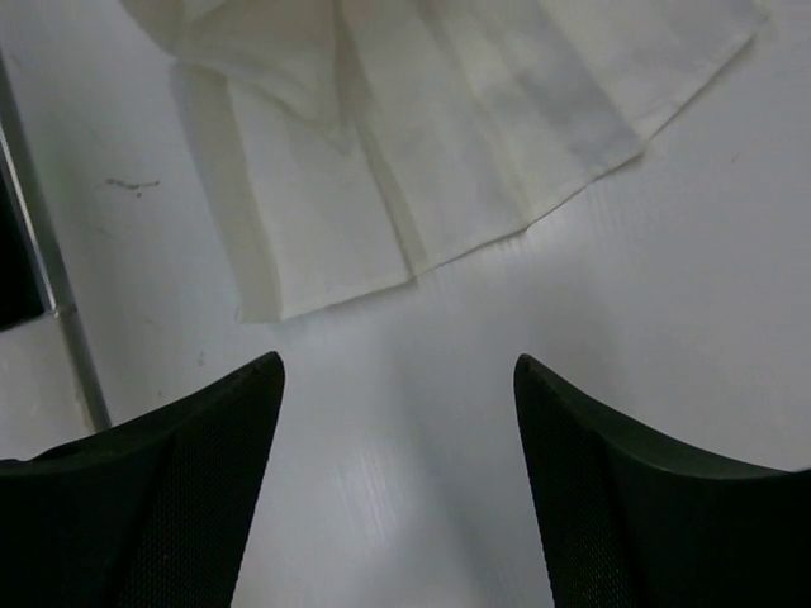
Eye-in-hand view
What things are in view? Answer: Off-white cloth, white surface, metal strip, two black gripper fingers
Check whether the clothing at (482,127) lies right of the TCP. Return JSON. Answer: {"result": true}
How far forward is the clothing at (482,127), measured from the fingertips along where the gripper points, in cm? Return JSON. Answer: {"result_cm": 17.0}
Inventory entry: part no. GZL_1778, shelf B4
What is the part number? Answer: GZL_1778
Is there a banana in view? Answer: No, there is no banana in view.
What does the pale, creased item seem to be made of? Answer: It seems to be made of thin fabric.
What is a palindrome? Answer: A palindrome is a word or phrase that reads the same forwards and backwards.
